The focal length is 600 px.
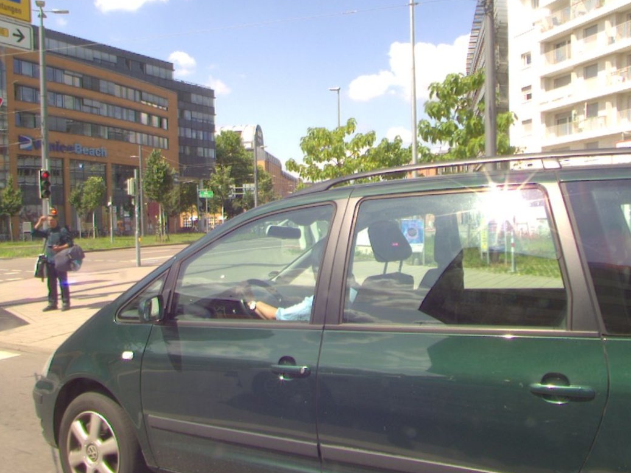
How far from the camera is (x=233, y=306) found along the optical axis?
3236mm

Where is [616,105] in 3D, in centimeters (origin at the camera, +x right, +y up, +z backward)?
(2130, 889, -4263)

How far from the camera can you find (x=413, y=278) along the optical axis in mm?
2757

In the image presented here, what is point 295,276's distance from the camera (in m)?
4.40

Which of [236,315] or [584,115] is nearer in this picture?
[236,315]

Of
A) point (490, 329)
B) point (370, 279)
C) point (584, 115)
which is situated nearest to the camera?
point (370, 279)

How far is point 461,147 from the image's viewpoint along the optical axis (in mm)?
18224

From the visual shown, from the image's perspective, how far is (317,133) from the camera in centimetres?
2788

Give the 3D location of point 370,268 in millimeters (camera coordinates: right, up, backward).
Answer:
(226, -127, -2461)

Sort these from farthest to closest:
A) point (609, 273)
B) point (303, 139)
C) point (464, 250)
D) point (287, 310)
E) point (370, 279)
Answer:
point (303, 139), point (464, 250), point (287, 310), point (370, 279), point (609, 273)

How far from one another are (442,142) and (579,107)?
102 ft

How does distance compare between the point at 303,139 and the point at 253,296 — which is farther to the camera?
the point at 303,139

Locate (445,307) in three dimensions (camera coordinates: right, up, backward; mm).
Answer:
(699, -365, -3221)

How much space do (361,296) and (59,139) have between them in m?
85.0

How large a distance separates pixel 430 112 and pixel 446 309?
1652cm

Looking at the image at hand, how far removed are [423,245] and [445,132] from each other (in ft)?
55.0

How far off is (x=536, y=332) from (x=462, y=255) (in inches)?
30.9

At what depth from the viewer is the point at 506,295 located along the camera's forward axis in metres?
3.65

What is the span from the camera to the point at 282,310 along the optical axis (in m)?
3.11

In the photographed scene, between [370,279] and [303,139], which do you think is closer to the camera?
[370,279]

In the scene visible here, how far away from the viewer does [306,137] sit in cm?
2785

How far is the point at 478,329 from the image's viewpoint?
3.72 m

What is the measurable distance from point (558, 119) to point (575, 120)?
10.6 feet
